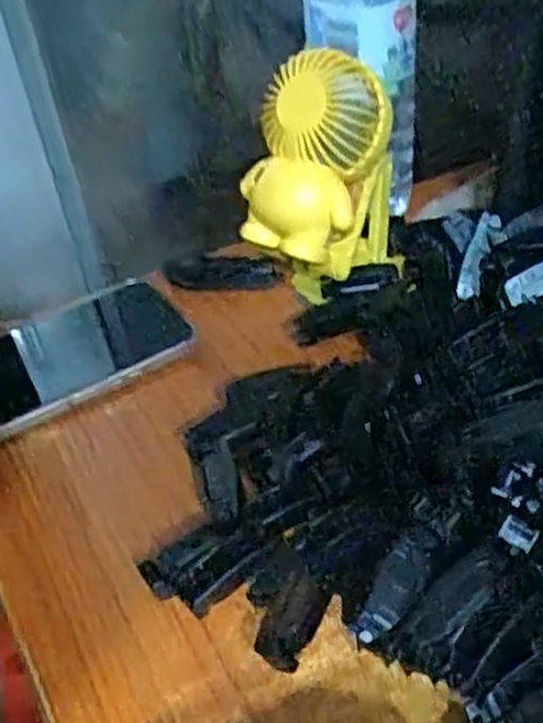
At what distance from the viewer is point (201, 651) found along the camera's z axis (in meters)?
0.337

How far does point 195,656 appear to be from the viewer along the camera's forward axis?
1.097 ft

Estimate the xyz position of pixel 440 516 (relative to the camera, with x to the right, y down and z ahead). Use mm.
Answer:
(71, 66, 334)

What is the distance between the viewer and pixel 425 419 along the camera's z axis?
372 mm

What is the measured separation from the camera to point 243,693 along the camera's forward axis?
0.319 metres

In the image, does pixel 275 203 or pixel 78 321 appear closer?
pixel 275 203

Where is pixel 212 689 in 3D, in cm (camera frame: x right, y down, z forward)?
(-2.4, 13.3, 32.2)

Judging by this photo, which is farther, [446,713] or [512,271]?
[512,271]

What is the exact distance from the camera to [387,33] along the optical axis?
50.6 cm

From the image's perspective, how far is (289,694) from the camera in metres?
0.315

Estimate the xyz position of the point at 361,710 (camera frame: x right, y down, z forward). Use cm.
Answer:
(3.5, 13.8, 30.9)

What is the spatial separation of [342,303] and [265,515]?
0.166 m

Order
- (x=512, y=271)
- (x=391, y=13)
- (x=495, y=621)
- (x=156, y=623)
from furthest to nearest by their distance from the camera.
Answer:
(x=391, y=13), (x=512, y=271), (x=156, y=623), (x=495, y=621)

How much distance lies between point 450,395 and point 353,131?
0.154m

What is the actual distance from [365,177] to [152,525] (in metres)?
0.221

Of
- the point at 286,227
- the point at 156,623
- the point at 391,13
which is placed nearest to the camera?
the point at 156,623

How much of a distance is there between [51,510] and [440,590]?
0.702ft

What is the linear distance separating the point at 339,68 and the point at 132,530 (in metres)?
0.253

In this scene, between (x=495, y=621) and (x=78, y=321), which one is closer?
(x=495, y=621)

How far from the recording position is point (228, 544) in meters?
0.361

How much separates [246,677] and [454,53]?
0.398m

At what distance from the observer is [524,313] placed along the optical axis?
389 mm

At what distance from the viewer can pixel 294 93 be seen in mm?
424
